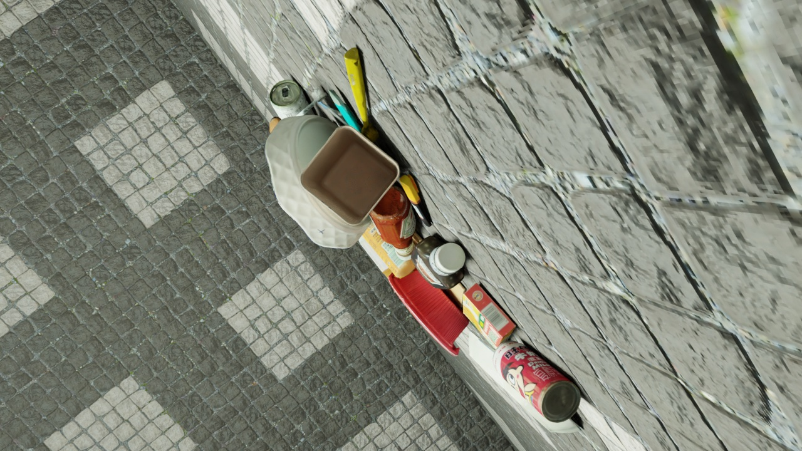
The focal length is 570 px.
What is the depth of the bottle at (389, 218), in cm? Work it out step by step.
Opposite edges: (378, 201), (409, 259)
Real span across the line of sight ≈ 9.9 cm
Span in the image = √((409 − 378)² + (259 − 201)²) = 66 px
Distance from the camera = focal length × real span ÷ span in the image = 570 × 9.9 ÷ 66 = 85.5 cm
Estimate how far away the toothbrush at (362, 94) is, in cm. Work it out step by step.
Opposite edges: (350, 48), (371, 140)
Real span across the line of sight ≈ 9.9 cm
Span in the image = √((371 − 350)² + (140 − 48)²) = 94 px
Distance from the camera = focal length × real span ÷ span in the image = 570 × 9.9 ÷ 94 = 60.0 cm
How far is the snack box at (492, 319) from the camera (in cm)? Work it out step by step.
Opposite edges: (464, 292), (507, 340)
Real span across the line of sight ≈ 9.1 cm
Span in the image = √((507 − 464)² + (340 − 292)²) = 64 px
Distance from the camera = focal length × real span ÷ span in the image = 570 × 9.1 ÷ 64 = 81.0 cm
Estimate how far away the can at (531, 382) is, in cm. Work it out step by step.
Opposite edges: (499, 345), (574, 414)
Real span across the line of sight ≈ 12.9 cm
Span in the image = √((574 − 499)² + (414 − 345)²) = 102 px
Distance from the camera = focal length × real span ÷ span in the image = 570 × 12.9 ÷ 102 = 72.1 cm
